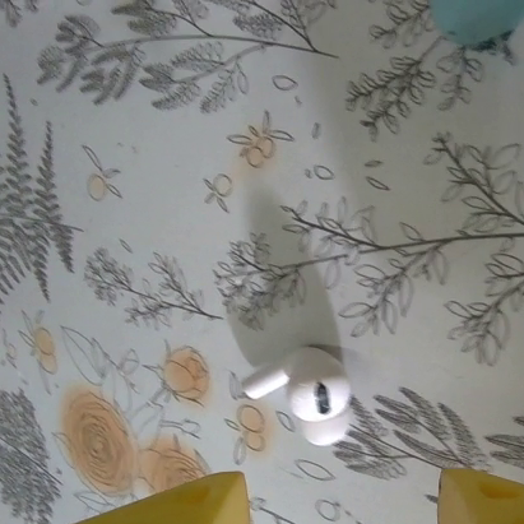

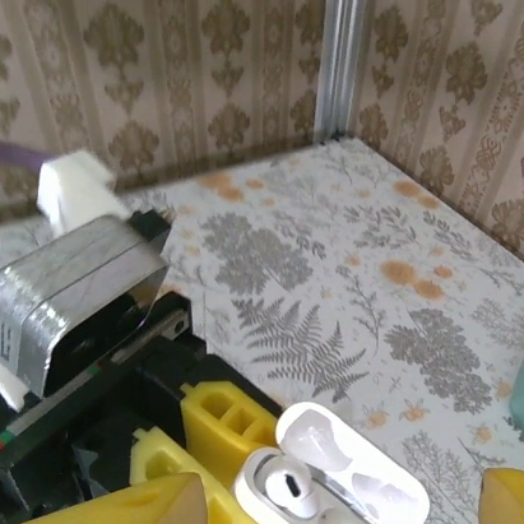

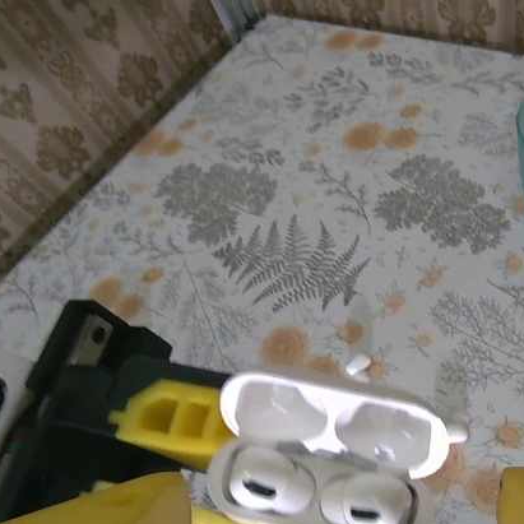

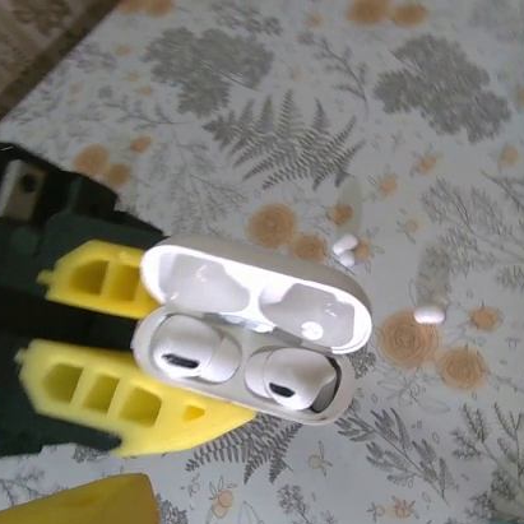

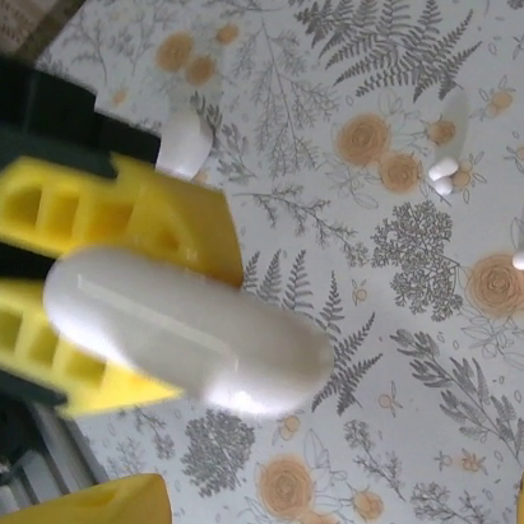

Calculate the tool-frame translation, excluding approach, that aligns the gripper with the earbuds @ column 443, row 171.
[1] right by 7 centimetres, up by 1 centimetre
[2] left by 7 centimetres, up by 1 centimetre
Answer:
[1]
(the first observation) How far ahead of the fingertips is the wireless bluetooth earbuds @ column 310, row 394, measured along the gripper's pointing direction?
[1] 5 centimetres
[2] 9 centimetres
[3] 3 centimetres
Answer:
[3]
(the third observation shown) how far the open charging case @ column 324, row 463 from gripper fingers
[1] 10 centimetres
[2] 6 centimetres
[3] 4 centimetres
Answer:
[3]
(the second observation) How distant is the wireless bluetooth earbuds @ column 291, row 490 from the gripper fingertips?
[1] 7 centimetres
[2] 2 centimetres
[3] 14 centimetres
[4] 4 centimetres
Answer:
[1]
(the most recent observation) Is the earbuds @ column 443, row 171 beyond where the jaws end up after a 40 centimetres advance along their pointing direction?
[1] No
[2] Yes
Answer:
[1]
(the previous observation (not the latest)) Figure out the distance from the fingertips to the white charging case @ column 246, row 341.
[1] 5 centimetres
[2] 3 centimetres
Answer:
[1]
